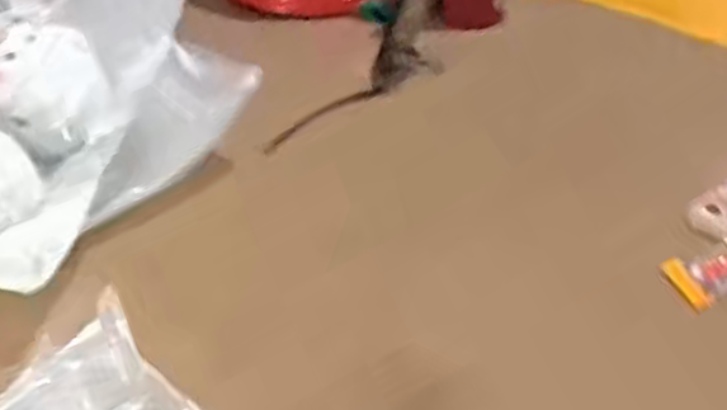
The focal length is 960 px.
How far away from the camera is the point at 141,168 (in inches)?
29.67

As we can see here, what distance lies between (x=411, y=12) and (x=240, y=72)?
203mm

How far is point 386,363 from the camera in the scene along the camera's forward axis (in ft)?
1.814

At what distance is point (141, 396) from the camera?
48.2cm

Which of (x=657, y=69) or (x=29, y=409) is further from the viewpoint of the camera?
(x=657, y=69)

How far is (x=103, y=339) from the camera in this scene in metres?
0.495

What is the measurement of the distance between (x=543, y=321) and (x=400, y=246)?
16.9 centimetres

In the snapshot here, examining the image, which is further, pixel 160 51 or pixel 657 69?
pixel 657 69

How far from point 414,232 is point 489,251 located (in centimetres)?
9.4

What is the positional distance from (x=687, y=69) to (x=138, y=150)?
0.507 metres

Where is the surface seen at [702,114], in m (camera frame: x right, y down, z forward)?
(0.306, -0.082, 0.895)

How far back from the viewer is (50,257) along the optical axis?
25.12 inches

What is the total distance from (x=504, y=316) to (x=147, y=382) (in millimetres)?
487

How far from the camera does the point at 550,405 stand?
90.3cm

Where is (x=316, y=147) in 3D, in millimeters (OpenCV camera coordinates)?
(-51, -61, 1030)

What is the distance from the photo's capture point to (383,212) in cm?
100.5

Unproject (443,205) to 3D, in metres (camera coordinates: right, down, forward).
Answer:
(0.079, 0.000, 0.969)

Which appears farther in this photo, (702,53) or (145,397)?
(702,53)

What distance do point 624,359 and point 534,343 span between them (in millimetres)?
90

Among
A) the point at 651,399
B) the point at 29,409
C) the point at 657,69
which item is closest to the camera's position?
the point at 29,409

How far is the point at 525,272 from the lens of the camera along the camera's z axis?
34.83 inches

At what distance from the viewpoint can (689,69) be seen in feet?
2.967

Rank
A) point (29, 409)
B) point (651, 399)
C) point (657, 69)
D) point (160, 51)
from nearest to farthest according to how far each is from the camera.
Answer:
point (29, 409), point (160, 51), point (651, 399), point (657, 69)
